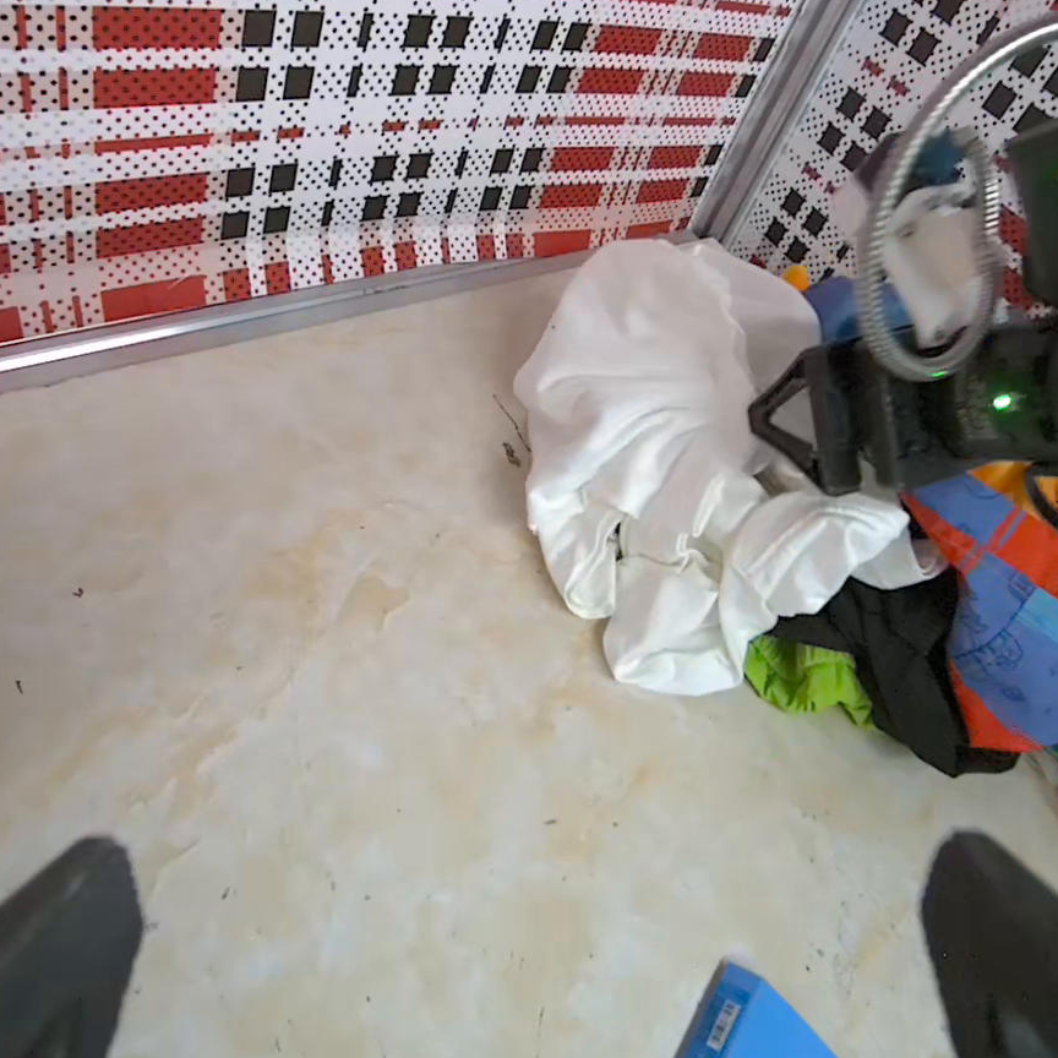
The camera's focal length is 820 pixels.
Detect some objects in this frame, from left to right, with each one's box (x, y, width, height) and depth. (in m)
white cloth: [514, 240, 428, 454], 0.444 m
lime green cloth: [745, 636, 127, 89], 0.486 m
black cloth: [770, 571, 248, 207], 0.447 m

